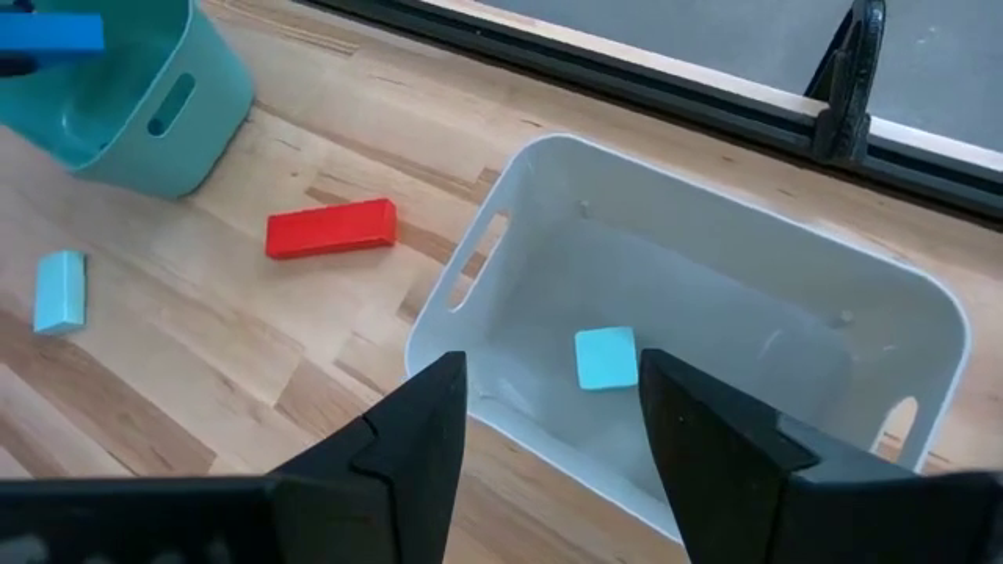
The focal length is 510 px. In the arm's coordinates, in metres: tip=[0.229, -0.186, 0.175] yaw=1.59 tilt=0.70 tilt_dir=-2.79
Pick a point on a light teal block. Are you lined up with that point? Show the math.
Light teal block: at (605, 359)
Spot straight below the gripper: (619, 412)
Gap right in the picture ≈ -0.004 m
Gap up in the picture ≈ 0.024 m
Picture right, in the arm's axes = (cos(yaw), sin(yaw)) = (cos(1.59), sin(1.59)) = (-0.019, 1.000)
Picture up, in the arm's axes = (-sin(yaw), cos(yaw)) = (-1.000, -0.019)
Move = gap right × picture right + gap up × picture up = -0.004 × (-0.019, 1.000) + 0.024 × (-1.000, -0.019) = (-0.024, -0.004) m
Goal = tip + move = (0.229, -0.186) + (-0.024, -0.004) = (0.205, -0.190) m
Length of the move = √((-0.024)² + (-0.004)²) = 0.024 m
Lined up (within 0.02 m)? 0.024 ≥ 0.02, so no
